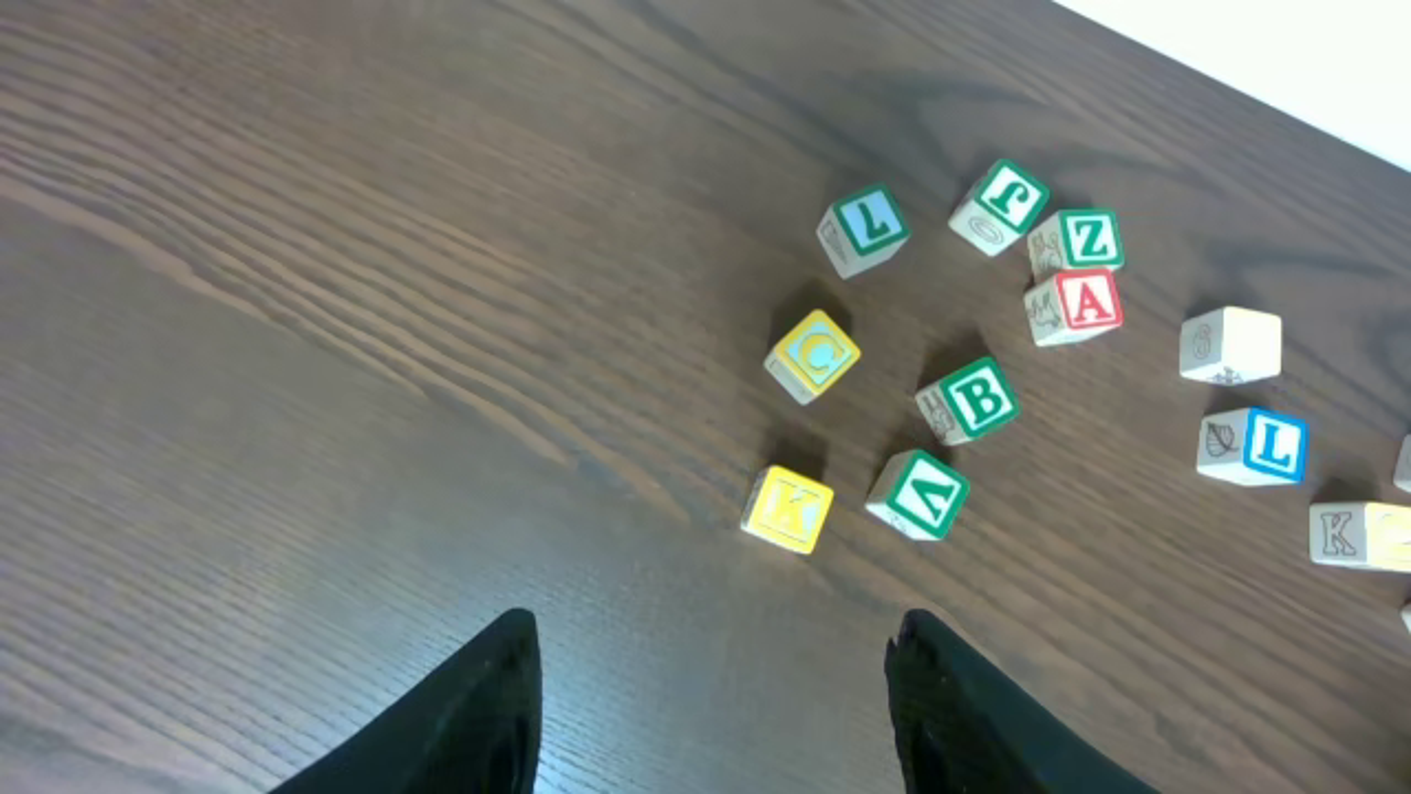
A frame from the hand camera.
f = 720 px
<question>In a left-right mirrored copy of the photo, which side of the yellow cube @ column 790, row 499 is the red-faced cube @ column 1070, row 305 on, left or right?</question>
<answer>left</answer>
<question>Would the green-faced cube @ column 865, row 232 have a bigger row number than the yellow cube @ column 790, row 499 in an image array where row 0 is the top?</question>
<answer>no</answer>
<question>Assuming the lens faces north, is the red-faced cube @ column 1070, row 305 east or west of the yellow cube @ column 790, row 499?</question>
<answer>east</answer>
